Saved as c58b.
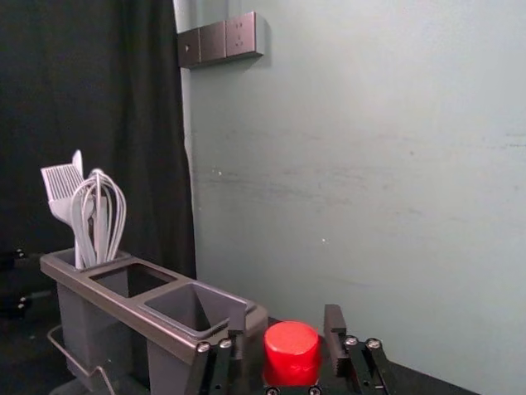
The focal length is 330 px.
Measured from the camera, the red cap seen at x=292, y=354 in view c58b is 0.140 meters away.
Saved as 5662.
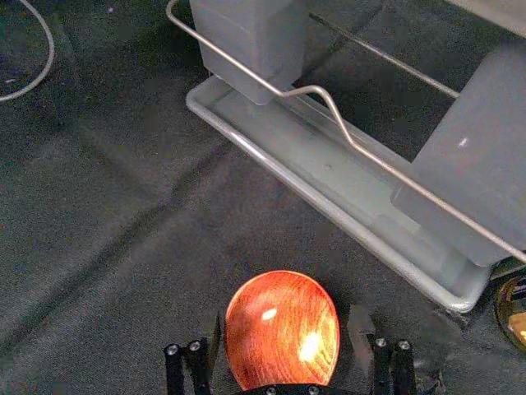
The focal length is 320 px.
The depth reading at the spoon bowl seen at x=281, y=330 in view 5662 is 0.174 meters.
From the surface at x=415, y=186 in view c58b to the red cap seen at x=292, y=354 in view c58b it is 0.578 meters.
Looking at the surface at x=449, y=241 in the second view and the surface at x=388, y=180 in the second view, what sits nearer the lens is the surface at x=449, y=241 in the second view.
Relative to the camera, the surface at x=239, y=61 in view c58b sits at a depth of 0.825 meters.
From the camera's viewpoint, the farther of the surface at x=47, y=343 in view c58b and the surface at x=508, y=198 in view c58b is the surface at x=508, y=198 in view c58b.
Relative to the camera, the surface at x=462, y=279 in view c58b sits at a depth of 0.611 meters.
